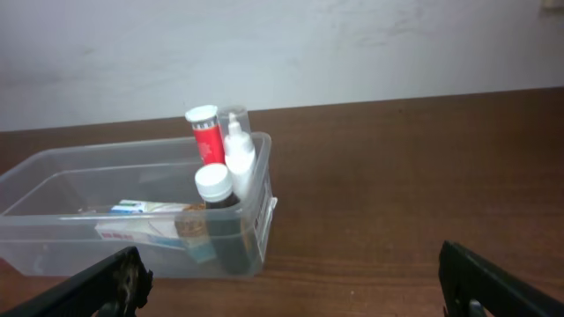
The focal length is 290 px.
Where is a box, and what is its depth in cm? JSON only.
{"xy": [63, 188], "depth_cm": 40.2}
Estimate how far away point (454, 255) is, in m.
0.082
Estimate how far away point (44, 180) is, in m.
0.379
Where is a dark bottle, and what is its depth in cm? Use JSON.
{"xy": [233, 243], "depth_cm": 26.5}
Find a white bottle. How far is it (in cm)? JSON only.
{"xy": [238, 144], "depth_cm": 28.8}
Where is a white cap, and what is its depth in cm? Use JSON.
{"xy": [214, 183], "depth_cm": 26.8}
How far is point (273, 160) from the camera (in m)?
0.460
